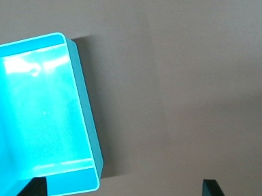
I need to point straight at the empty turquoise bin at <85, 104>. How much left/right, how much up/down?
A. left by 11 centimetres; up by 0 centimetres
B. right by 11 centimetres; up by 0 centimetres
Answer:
A
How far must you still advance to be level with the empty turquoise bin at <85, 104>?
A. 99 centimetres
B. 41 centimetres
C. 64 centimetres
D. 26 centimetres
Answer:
B
